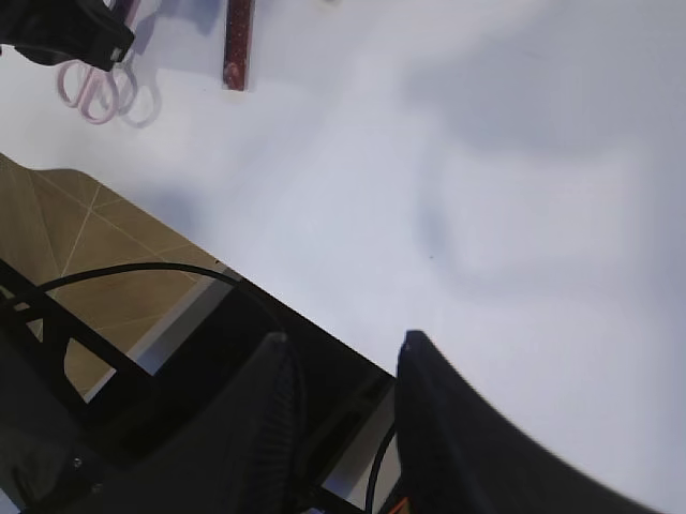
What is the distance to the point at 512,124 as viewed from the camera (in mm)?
305

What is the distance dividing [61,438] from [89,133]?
272mm

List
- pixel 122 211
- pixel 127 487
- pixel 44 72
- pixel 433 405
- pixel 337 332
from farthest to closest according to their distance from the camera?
pixel 122 211, pixel 44 72, pixel 337 332, pixel 433 405, pixel 127 487

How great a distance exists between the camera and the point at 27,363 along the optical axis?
1.526 ft

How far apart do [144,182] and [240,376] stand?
1.050 feet

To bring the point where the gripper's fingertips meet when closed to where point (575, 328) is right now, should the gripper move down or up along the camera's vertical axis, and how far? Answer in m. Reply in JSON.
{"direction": "down", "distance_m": 0.028}

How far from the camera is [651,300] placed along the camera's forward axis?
0.29 m

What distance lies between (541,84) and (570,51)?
0.071 feet

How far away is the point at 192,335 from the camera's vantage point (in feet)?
2.33

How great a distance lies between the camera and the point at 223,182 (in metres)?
0.36

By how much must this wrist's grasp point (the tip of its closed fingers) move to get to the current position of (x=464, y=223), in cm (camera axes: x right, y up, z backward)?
(7.4, 3.4, -19.8)

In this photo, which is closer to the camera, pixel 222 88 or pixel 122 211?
pixel 222 88

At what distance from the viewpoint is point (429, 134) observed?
0.32m

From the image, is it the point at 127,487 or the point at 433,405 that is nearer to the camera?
the point at 127,487

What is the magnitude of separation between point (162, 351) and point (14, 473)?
0.804 ft

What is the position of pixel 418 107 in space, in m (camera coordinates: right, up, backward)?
(0.044, 0.078, -0.320)

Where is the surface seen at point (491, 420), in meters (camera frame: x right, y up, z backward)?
(0.022, -0.028, -0.081)

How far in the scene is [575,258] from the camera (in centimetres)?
30.4

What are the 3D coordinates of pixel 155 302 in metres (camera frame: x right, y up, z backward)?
(-0.462, -0.161, -1.290)

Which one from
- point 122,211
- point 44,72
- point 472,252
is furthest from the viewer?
point 122,211

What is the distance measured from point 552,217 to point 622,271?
1.87 inches

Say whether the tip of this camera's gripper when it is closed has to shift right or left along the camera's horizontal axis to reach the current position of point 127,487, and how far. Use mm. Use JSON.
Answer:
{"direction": "left", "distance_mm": 25}

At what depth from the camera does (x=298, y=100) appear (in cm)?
34.1

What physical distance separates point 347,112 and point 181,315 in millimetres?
572

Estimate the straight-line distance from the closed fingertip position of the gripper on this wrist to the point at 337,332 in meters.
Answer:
0.23

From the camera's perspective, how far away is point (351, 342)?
1.146ft

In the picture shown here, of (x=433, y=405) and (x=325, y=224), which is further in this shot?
(x=325, y=224)
